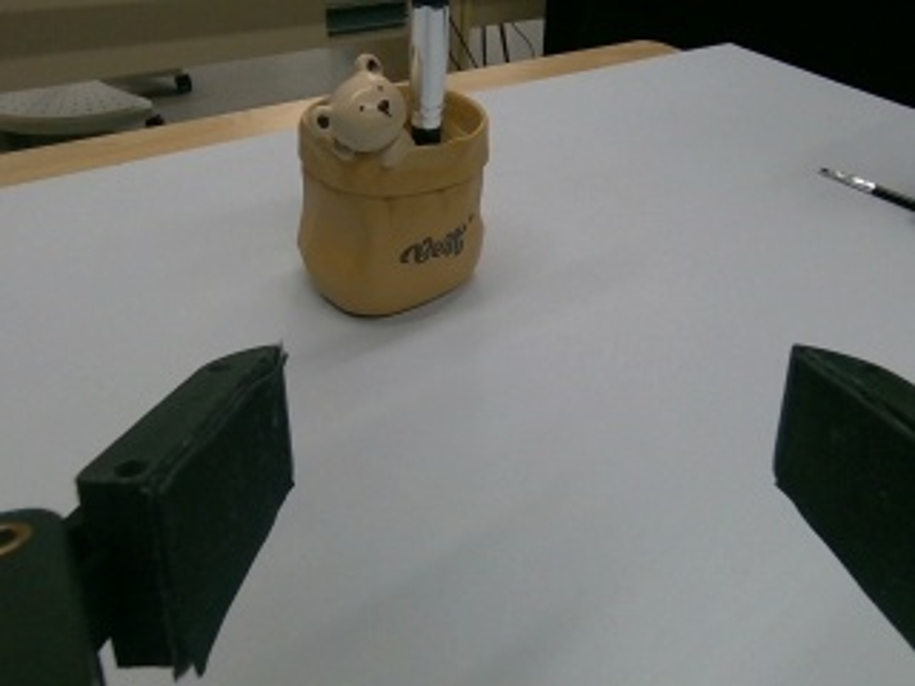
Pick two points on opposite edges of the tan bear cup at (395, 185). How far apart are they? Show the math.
Actual size ≈ 7.4 cm
Opposite edges: (304, 185), (481, 185)
Size in pixels = 481 − 304 = 177 px
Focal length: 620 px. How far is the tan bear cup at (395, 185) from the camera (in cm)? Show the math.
Depth = focal length × actual size ÷ size in pixels = 620 × 7.4 ÷ 177 = 25.9 cm
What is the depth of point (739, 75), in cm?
57.4
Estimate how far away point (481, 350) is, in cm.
26.8
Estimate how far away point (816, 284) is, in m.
0.323
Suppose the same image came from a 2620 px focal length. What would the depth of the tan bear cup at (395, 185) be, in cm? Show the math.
Depth = focal length × actual size ÷ size in pixels = 2620 × 7.4 ÷ 177 = 109.5 cm
